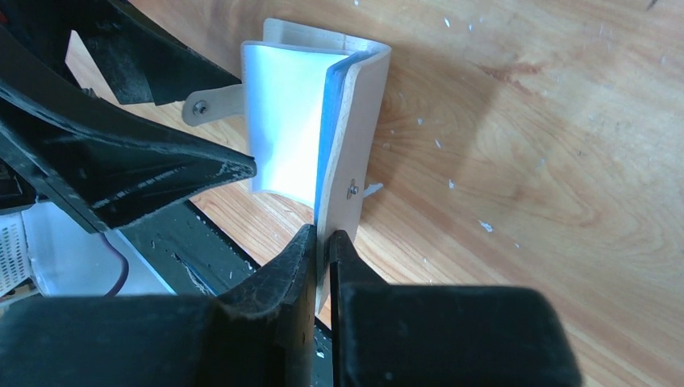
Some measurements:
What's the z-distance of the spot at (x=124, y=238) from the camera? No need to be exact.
The range from the camera to the spot at (x=124, y=238) is 0.41 metres.
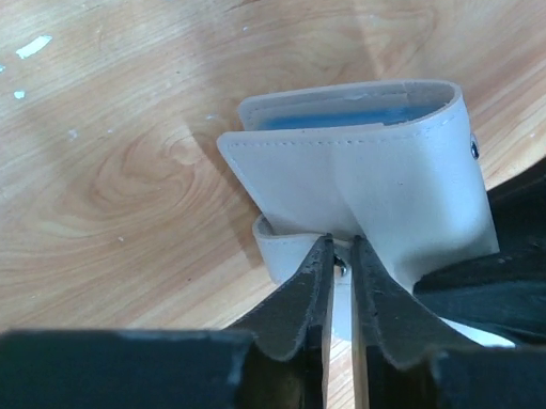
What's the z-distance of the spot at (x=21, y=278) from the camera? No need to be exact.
The range from the camera to the spot at (x=21, y=278) is 0.15 metres.
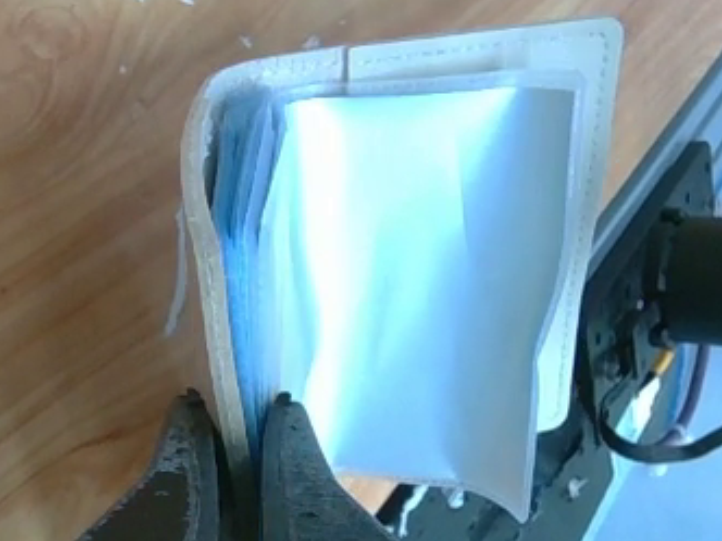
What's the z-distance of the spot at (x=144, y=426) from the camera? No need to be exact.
The range from the camera to the spot at (x=144, y=426) is 0.20 metres.
